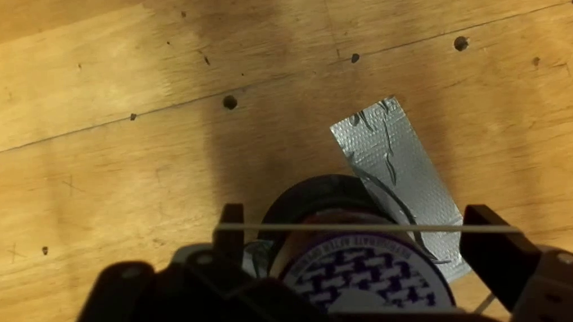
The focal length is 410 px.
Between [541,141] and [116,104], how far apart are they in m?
0.29

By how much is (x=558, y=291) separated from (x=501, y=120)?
20.2 cm

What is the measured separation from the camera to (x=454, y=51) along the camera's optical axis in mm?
275

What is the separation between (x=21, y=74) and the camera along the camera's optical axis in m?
0.29

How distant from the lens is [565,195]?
270 mm

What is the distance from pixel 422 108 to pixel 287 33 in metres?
0.10

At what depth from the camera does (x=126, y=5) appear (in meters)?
0.29

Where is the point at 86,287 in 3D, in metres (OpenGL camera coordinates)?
(-0.139, -0.088, -0.284)

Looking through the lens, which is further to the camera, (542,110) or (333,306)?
(542,110)

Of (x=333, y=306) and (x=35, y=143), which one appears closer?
(x=333, y=306)

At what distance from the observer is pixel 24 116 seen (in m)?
0.29

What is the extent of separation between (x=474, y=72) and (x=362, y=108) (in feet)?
0.25

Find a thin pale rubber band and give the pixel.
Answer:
(356, 228)

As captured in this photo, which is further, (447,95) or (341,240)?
(447,95)

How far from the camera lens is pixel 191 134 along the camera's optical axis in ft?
0.93

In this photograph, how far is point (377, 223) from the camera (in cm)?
17.4

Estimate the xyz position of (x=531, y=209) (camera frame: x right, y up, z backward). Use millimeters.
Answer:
(158, -31, -270)

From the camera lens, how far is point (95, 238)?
11.20 inches
